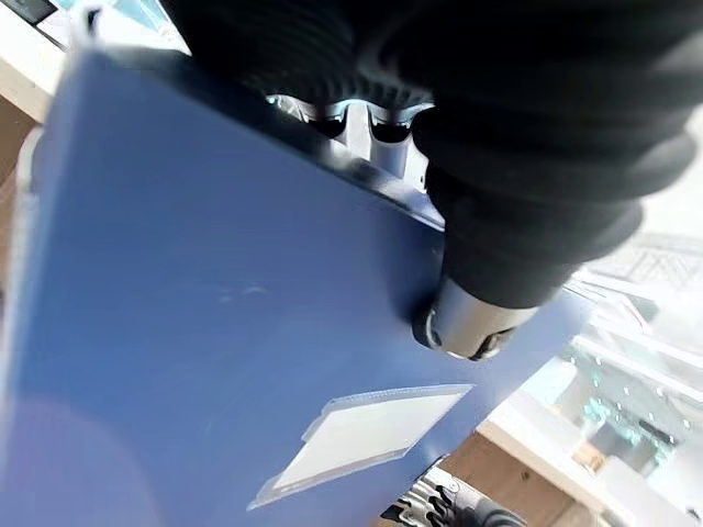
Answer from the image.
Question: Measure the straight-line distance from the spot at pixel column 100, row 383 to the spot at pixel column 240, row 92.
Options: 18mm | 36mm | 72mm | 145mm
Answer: 72mm

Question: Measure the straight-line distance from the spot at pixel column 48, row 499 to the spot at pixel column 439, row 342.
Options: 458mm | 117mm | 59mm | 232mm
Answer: 117mm

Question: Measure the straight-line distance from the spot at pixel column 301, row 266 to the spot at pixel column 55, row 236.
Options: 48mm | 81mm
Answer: 48mm

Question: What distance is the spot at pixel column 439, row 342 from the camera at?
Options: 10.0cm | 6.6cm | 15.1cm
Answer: 10.0cm

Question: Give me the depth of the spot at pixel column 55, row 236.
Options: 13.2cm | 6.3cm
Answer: 6.3cm

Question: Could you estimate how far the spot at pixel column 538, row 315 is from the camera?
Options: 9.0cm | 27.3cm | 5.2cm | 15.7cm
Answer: 15.7cm

